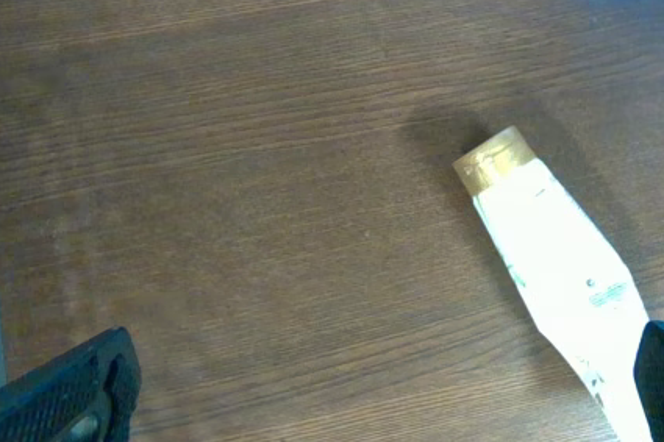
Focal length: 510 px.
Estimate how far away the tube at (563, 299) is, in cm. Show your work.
Real size ≈ 6.7 cm
Edge pixels: (533, 321), (621, 259)
Size in the image = √((621 − 533)² + (321 − 259)²) = 108 px
Distance = focal length × real size / size in the image = 510 × 6.7 / 108 = 31.6 cm
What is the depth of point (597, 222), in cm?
35.2
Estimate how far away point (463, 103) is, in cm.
36.4
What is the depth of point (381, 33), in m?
0.372
